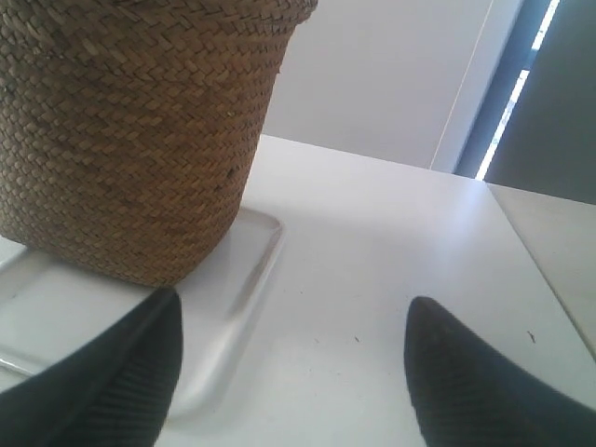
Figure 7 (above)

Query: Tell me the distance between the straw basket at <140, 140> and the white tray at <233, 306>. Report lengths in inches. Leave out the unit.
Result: 6.3
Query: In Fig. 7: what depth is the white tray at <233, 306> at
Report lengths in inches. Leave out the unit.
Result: 15.1
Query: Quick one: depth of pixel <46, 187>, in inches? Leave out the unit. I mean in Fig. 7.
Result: 12.5
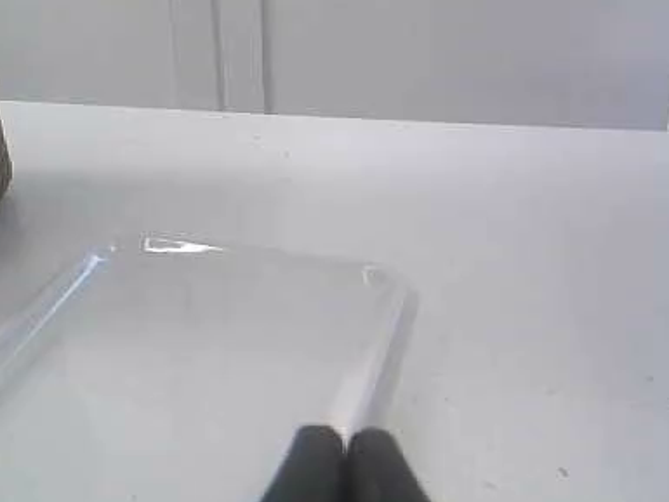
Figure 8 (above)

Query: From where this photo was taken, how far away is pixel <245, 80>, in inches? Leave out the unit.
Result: 40.8
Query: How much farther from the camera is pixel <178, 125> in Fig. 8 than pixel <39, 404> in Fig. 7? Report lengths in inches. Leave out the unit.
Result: 27.4
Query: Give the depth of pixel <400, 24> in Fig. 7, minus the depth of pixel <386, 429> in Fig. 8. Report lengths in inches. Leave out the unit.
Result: 24.3
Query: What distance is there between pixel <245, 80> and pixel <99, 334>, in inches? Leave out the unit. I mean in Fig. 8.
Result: 24.4
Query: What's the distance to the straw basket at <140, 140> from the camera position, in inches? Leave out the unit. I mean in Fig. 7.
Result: 11.7
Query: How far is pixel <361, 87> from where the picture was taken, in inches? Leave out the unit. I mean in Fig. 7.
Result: 42.2
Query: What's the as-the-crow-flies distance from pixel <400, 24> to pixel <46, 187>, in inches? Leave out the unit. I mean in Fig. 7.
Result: 34.9
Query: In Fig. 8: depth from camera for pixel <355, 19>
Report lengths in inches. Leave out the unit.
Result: 40.4
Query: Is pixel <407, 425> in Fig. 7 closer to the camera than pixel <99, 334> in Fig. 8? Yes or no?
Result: Yes
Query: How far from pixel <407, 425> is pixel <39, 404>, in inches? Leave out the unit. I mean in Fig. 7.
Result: 11.7
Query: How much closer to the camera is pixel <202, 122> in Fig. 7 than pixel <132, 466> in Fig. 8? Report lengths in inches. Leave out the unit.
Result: 2.7
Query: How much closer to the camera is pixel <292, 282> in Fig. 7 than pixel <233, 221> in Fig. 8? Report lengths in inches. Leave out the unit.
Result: 6.5
